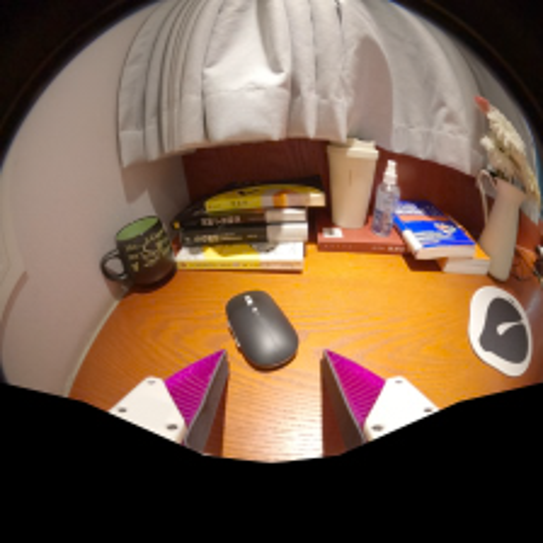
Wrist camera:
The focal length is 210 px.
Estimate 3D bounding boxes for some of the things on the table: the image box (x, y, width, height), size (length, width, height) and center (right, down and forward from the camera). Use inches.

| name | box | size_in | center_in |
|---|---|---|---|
| black computer mouse | [225, 291, 73, 77] | [3.7, 2.2, 1.2] | [-0.5, 2.5, 8.7] |

